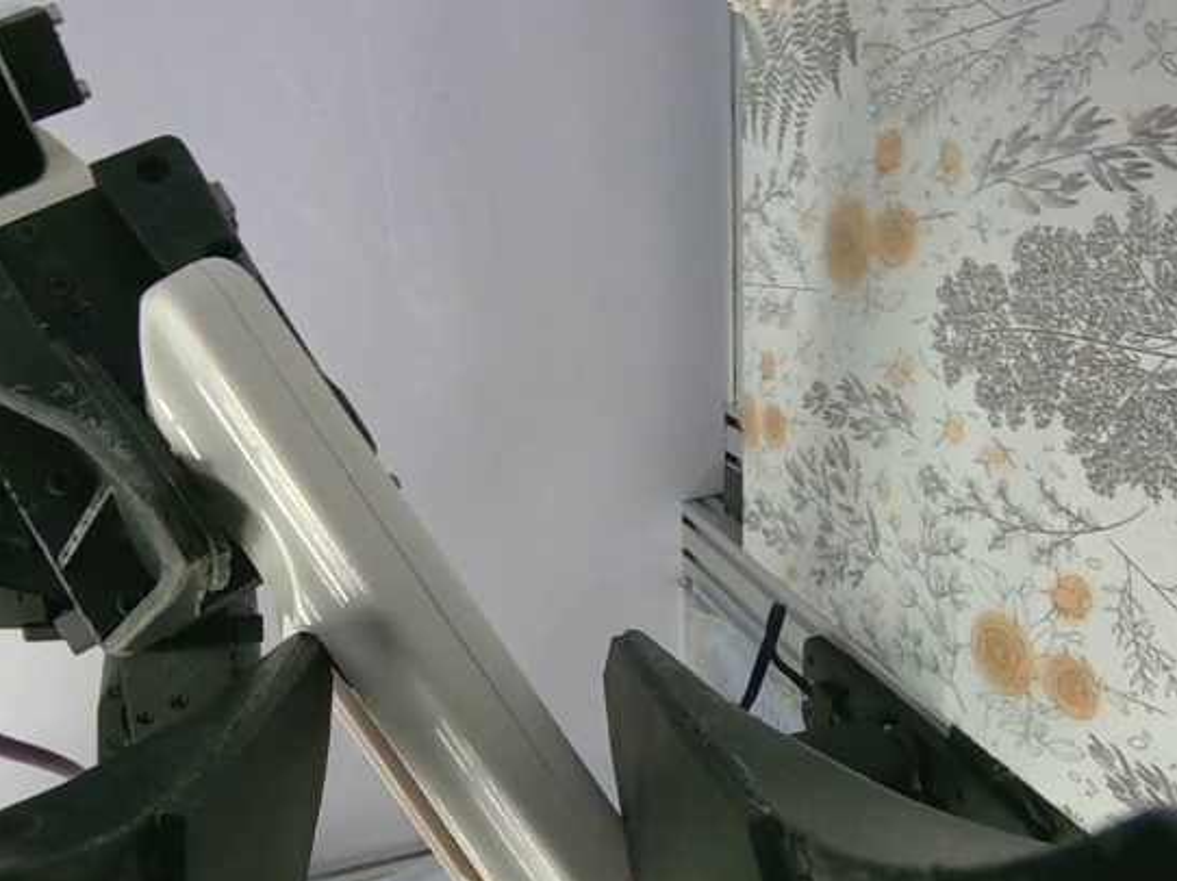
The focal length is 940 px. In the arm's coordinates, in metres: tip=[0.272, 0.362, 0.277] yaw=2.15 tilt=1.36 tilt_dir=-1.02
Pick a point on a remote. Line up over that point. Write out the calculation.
Remote: pixel (383, 597)
Where the gripper would land: right of the picture
Gap right in the picture ≈ 0.004 m
Gap up in the picture ≈ 0.021 m
Picture right, in the arm's axes = (cos(yaw), sin(yaw)) = (cos(2.15), sin(2.15)) = (-0.547, 0.837)
Picture up, in the arm's axes = (-sin(yaw), cos(yaw)) = (-0.837, -0.547)
Move = gap right * picture right + gap up * picture up = 0.004 * (-0.547, 0.837) + 0.021 * (-0.837, -0.547) = (-0.020, -0.008) m
Target = tip + move = (0.272, 0.362) + (-0.020, -0.008) = (0.252, 0.354) m
Distance to move = sqrt((-0.020)^2 + (-0.008)^2) = 0.022 m
Lined up before moving (within 0.02 m)? 0.022 >= 0.02, so no
